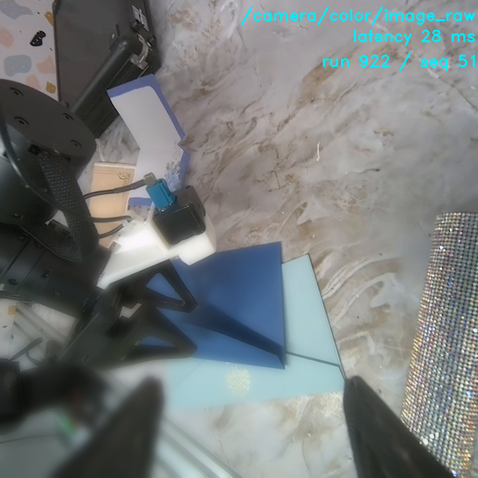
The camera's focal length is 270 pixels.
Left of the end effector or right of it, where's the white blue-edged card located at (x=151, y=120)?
Left
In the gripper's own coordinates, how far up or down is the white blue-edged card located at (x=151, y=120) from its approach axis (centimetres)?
Up by 5.8 cm
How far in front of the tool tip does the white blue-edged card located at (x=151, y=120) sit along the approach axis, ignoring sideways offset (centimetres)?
About 33.0 cm
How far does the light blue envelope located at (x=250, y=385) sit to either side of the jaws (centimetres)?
Left by 0.5 cm
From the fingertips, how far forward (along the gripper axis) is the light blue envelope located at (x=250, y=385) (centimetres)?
About 11.8 cm
